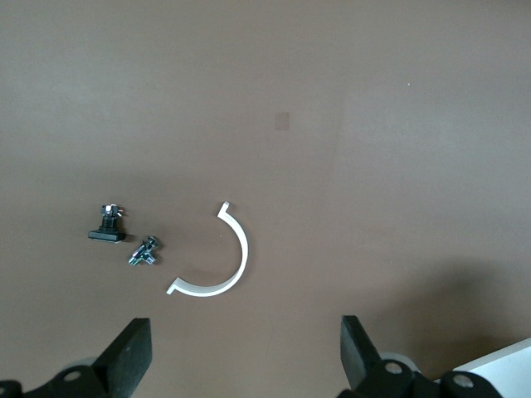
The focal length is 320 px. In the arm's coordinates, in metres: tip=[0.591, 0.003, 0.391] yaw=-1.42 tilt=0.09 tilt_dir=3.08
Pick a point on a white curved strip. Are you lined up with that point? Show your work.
White curved strip: at (179, 285)
Spot straight below the gripper: (266, 197)
Error right in the picture ~ -0.159 m
Error up in the picture ~ -0.155 m
Picture right, in the arm's axes = (cos(yaw), sin(yaw)) = (cos(-1.42), sin(-1.42)) = (0.150, -0.989)
Picture up, in the arm's axes = (-sin(yaw), cos(yaw)) = (0.989, 0.150)
Move = error right * picture right + error up * picture up = -0.159 * (0.150, -0.989) + (-0.155) * (0.989, 0.150) = (-0.177, 0.134) m
Target = tip + move = (0.591, 0.003) + (-0.177, 0.134) = (0.414, 0.137) m
Distance to move = sqrt((-0.177)**2 + 0.134**2) = 0.222 m
Lined up (within 0.02 m)? 0.222 >= 0.02, so no
